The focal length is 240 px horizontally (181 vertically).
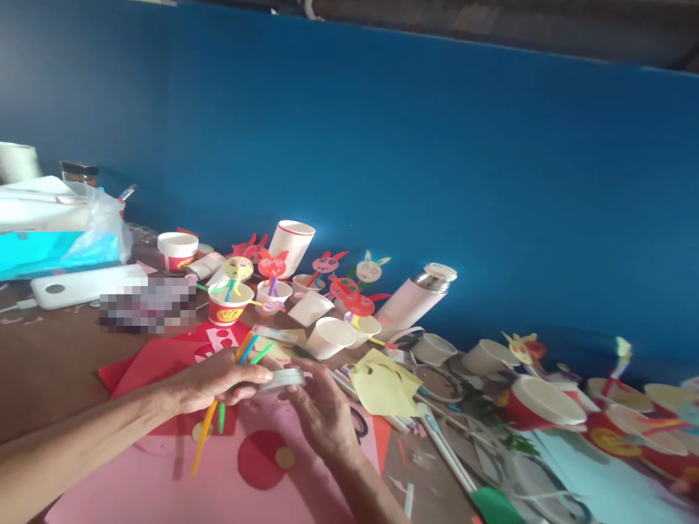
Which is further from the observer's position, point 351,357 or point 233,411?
point 351,357

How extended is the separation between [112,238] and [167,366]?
13.08 inches

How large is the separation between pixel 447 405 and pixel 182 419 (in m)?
0.410

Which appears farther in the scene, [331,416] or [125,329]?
[125,329]

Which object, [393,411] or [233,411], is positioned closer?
[233,411]

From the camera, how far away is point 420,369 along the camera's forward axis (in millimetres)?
487

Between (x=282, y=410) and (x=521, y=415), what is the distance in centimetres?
37.4

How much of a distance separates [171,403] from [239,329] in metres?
0.207

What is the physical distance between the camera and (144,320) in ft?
1.080

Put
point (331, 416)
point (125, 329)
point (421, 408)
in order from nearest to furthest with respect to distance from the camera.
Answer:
point (331, 416)
point (125, 329)
point (421, 408)

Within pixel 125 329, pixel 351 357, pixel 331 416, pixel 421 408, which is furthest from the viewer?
pixel 351 357

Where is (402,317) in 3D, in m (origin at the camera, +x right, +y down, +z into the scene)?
(0.090, 0.133, 0.460)

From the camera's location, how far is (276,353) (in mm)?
382

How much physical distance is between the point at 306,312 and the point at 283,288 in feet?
0.258

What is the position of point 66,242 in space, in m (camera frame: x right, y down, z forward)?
(-0.471, -0.043, 0.295)

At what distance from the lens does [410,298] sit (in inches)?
17.60

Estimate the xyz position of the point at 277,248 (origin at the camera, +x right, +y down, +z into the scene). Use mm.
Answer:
(-139, -34, 434)

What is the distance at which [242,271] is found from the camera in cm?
37.6

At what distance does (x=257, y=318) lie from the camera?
0.443 meters

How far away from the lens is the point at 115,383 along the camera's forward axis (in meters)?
0.227

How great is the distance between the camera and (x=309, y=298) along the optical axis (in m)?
0.460

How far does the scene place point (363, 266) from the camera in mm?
503

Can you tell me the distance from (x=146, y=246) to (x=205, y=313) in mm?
297
